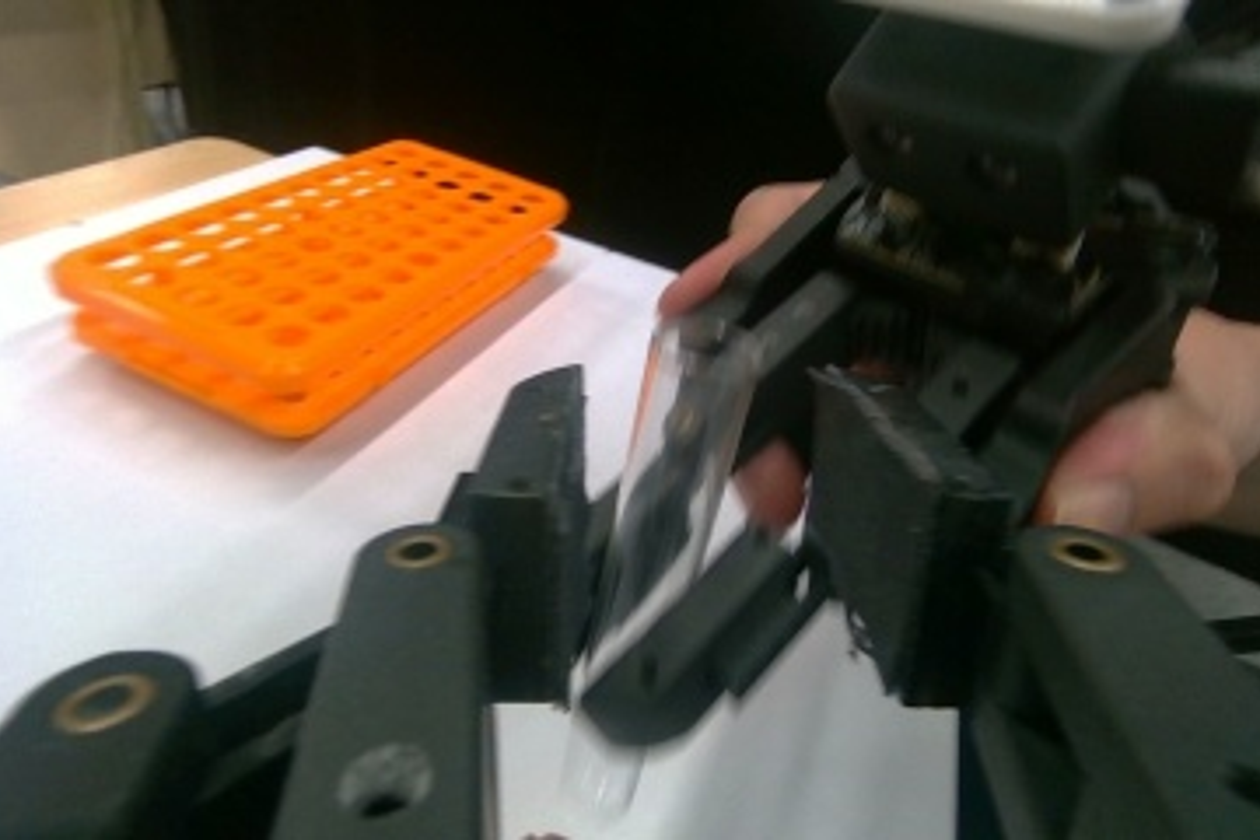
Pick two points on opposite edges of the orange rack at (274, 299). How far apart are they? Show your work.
Actual span: about 23.3 cm
Edge pixels: (127, 364), (560, 215)
Span in pixels = sqrt((560 - 127)^2 + (364 - 215)^2) = 458 px
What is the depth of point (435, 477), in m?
0.32
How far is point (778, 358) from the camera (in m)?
0.14
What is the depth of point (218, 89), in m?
1.26
